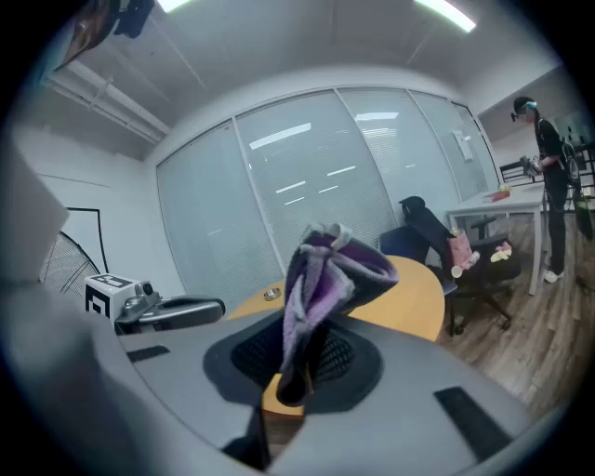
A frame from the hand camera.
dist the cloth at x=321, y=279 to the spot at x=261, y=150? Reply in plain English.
Around 138.3 cm, point to point.
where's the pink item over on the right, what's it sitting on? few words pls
On the dark office chair
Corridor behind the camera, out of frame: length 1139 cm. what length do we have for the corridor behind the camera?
The corridor behind the camera is 1139 cm long.
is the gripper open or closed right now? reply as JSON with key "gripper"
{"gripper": "closed"}
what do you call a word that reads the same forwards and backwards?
A word that reads the same both ways is called a palindrome.
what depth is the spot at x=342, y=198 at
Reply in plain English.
114.3 cm from the camera.
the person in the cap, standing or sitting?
The person in the cap is standing.
